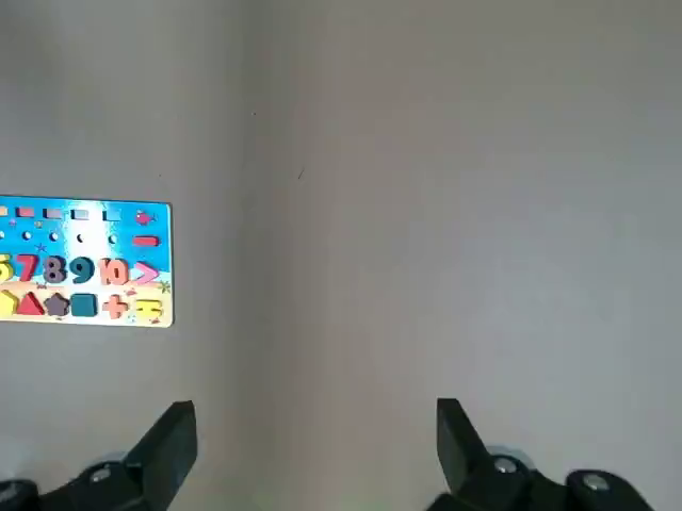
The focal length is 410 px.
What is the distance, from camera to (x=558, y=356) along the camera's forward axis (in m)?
0.60

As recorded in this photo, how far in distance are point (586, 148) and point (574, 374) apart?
32.3 centimetres

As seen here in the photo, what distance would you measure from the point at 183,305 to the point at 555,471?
2.006ft

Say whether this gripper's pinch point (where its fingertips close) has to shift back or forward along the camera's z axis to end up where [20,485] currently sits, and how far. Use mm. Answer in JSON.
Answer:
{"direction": "back", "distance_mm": 64}

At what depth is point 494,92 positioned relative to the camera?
0.54 metres

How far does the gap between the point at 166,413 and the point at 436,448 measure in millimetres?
573

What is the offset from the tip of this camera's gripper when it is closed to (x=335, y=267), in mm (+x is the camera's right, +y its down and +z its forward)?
(-2, -40, 425)

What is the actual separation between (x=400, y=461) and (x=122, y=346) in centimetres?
44.9

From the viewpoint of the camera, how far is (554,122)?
547 millimetres

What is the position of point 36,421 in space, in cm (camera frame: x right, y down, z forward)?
(-46.3, 24.8, 62.0)

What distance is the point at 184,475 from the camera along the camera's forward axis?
0.424ft

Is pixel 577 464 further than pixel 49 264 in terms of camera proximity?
Yes

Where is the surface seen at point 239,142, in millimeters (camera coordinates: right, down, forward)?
(-140, -156, 558)

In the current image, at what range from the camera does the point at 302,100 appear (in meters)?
0.55

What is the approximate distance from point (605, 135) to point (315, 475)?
64.0cm

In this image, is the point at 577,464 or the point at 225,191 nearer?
the point at 225,191

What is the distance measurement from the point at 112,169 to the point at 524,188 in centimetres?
56.6

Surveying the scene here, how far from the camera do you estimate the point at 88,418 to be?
61.9 cm

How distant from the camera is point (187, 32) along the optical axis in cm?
53.5

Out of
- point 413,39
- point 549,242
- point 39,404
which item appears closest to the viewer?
point 413,39

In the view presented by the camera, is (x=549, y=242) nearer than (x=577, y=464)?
Yes

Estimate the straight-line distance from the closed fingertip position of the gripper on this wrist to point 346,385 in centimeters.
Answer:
47.1

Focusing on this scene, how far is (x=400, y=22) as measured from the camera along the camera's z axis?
1.740 feet

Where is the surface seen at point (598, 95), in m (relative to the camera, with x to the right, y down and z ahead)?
(0.338, -0.215, 0.540)

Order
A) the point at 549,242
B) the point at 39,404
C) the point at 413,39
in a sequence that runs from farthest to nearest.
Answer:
the point at 39,404 → the point at 549,242 → the point at 413,39

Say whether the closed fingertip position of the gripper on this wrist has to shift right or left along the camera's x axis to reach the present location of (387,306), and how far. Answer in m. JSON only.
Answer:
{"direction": "right", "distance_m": 0.072}

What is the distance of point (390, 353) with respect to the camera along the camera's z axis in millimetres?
599
